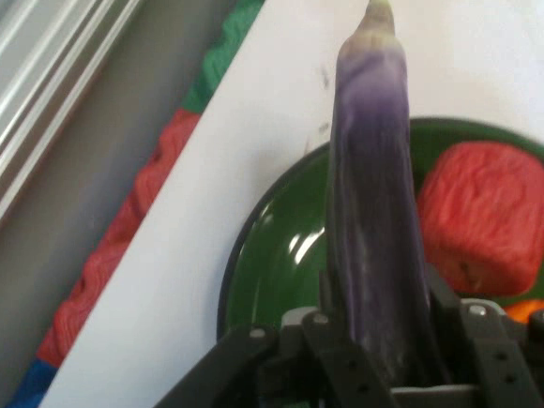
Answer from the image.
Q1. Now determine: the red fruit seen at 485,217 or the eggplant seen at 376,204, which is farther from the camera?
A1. The red fruit

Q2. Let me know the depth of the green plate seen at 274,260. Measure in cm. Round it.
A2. 31cm

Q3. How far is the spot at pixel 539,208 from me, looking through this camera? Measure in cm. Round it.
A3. 27cm

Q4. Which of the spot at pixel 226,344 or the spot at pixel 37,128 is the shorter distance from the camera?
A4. The spot at pixel 226,344

